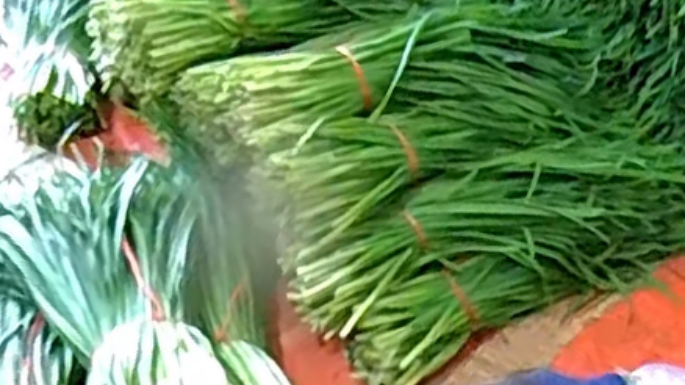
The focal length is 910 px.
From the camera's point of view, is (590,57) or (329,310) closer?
(329,310)

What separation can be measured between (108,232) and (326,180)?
221 mm

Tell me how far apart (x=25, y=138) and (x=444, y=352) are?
0.66 m

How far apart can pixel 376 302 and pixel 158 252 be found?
217 millimetres

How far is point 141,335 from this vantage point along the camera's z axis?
32.47 inches

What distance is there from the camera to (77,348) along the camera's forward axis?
84.8cm

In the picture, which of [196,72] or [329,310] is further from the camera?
[196,72]

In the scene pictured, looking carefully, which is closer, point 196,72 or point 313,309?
point 313,309

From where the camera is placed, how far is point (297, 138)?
0.92 metres

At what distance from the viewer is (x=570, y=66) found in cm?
113.3

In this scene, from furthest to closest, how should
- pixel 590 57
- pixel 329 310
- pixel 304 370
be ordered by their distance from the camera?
pixel 590 57
pixel 304 370
pixel 329 310

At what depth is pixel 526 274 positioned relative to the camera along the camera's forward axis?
0.96 metres

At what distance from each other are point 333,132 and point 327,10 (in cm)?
22.7

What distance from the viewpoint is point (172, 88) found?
1042 mm

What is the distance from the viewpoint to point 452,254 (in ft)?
3.11

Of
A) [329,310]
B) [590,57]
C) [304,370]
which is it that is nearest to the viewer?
[329,310]

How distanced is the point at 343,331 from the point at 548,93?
392 mm

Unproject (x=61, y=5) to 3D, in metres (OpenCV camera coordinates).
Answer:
(-0.400, -0.272, 1.405)

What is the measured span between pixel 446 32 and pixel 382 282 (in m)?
0.31

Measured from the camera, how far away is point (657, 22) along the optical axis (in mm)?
1062

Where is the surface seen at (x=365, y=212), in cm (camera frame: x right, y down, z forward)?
(2.4, 1.9, 91.9)

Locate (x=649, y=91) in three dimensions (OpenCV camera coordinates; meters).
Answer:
(0.386, -0.128, 1.108)

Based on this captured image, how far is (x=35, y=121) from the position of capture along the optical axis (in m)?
1.27
